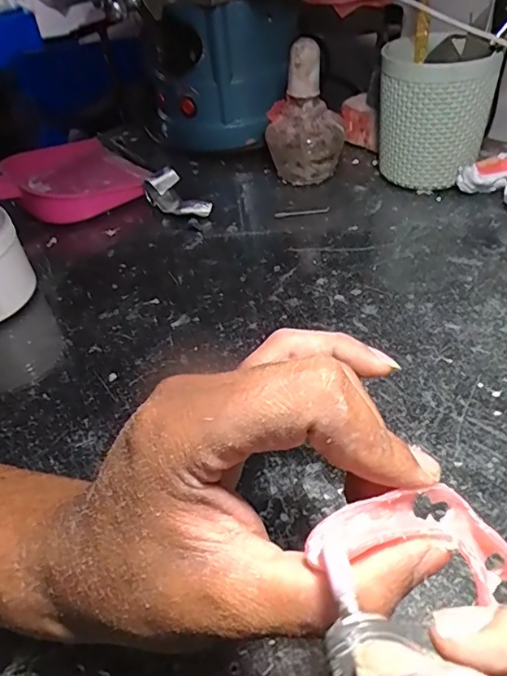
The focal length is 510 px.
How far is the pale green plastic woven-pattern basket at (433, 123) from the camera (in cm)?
45.5
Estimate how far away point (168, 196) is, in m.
0.467
